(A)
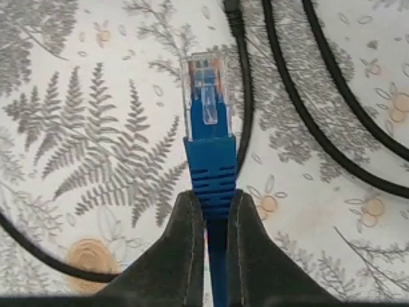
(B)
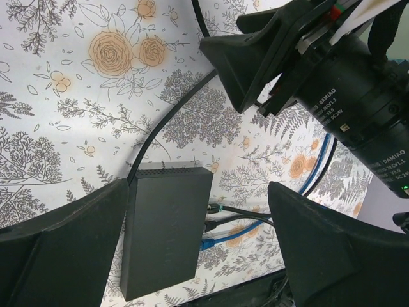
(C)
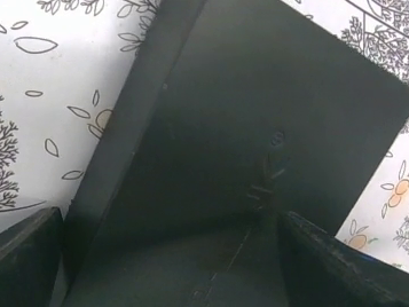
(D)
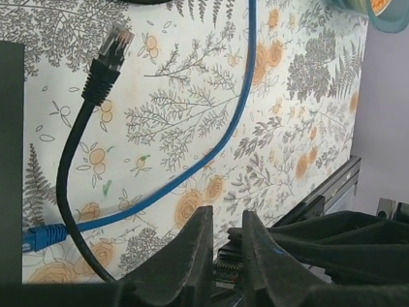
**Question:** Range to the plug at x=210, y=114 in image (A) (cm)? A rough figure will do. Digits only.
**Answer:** 13

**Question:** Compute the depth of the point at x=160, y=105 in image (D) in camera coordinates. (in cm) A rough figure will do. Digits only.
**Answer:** 32

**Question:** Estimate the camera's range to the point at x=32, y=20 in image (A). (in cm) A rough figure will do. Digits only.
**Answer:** 39

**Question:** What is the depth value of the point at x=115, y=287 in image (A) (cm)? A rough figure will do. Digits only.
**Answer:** 8

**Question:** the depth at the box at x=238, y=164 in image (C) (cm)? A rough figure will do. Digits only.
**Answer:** 14

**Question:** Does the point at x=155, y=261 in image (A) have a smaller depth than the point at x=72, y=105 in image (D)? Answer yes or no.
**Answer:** Yes

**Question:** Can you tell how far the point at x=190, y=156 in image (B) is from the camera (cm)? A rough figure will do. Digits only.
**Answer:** 32

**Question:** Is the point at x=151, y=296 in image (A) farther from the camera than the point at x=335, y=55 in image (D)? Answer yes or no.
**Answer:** No

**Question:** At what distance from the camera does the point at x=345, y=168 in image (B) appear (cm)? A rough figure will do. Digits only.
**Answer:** 57

